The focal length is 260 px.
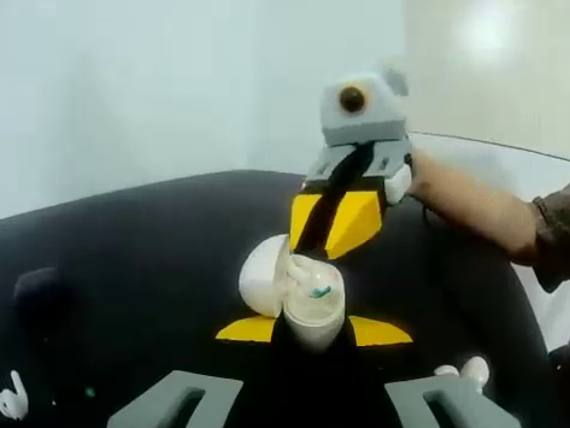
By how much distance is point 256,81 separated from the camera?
0.762m

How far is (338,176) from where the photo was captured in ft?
0.649

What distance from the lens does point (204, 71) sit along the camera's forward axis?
2.020 feet

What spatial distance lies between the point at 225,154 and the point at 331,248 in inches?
27.42

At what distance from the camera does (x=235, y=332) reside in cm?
9.1

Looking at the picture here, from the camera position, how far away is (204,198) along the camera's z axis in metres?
0.433

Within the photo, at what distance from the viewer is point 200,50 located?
58.0cm

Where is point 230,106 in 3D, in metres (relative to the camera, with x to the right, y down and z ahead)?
(-0.175, -0.328, 0.730)

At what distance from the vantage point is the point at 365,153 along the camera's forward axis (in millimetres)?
215

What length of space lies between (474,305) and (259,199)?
0.361 meters

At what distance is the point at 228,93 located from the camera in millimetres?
707

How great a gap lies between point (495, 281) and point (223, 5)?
0.899 m

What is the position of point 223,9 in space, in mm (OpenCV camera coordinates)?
(-212, -618, 579)

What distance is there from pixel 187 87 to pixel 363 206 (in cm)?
63.7

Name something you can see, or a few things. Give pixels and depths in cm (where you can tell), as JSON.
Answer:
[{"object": "white charging case", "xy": [309, 306], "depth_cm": 10.1}, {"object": "loose white earphone", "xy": [10, 396]}, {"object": "black table", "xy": [137, 252], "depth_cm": 21.9}, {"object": "dark case", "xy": [36, 288]}]

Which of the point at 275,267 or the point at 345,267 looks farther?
the point at 345,267

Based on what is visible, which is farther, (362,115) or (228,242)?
(228,242)

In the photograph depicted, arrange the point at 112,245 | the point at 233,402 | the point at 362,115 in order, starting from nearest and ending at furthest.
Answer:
1. the point at 233,402
2. the point at 362,115
3. the point at 112,245
